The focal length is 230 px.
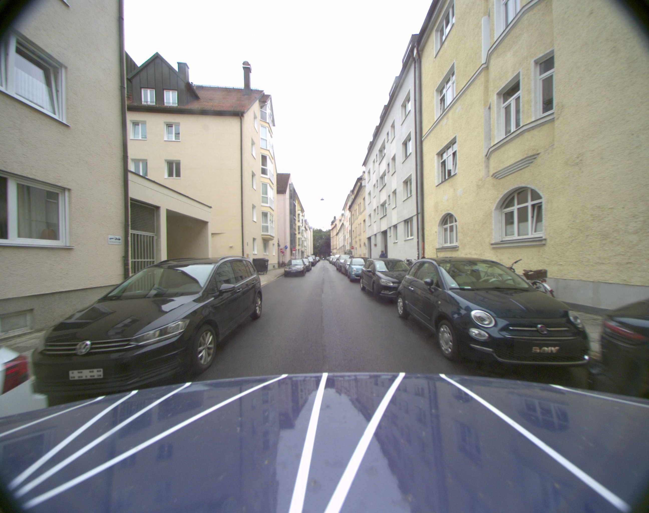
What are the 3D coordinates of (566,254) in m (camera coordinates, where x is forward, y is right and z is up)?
(5.41, 5.72, 0.10)

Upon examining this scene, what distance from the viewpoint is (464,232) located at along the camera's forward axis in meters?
9.35

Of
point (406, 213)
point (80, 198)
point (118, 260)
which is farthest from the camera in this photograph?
point (406, 213)

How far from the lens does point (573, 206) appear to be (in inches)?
207

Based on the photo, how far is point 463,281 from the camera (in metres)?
4.73

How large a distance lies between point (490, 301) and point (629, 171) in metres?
4.15

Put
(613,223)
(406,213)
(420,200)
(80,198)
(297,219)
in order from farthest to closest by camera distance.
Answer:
(297,219), (406,213), (420,200), (80,198), (613,223)

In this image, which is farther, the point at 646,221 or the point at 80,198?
the point at 80,198

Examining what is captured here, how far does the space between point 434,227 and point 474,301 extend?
31.5ft

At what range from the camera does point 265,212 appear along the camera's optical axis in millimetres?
21765

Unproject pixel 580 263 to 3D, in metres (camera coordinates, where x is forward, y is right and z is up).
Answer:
(5.13, 5.72, -0.09)

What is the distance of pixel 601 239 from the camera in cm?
474

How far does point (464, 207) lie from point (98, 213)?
12.1 metres

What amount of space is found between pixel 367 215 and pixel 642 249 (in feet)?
87.3

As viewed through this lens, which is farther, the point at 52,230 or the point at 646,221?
the point at 52,230

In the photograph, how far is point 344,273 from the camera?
19114mm

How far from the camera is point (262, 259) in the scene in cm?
1872

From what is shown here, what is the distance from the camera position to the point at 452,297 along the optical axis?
3.53m

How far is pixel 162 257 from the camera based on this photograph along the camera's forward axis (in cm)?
813

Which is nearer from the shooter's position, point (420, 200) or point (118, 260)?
point (118, 260)

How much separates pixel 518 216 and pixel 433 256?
518 cm

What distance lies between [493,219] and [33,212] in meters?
12.4

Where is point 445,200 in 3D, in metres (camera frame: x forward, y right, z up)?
(10.83, 5.69, 2.79)
